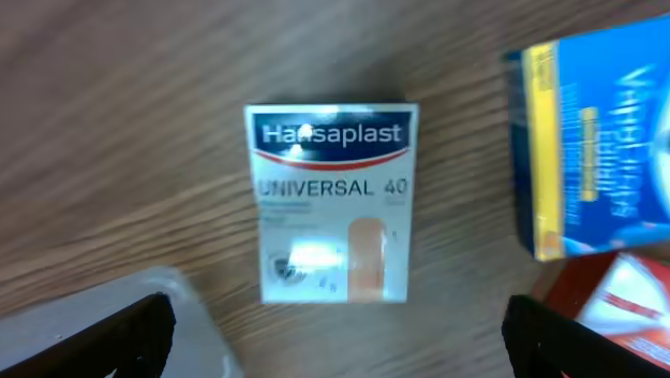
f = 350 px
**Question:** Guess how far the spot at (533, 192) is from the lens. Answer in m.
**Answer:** 0.18 metres

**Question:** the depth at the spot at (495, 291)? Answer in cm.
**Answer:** 23 centimetres

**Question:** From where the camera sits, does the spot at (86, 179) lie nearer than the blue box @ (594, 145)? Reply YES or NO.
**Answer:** NO

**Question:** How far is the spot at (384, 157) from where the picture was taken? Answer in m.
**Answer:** 0.16 metres

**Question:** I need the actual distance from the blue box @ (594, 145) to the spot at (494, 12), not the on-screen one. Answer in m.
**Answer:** 0.08 metres

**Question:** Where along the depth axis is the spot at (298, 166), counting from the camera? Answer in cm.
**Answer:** 16 centimetres

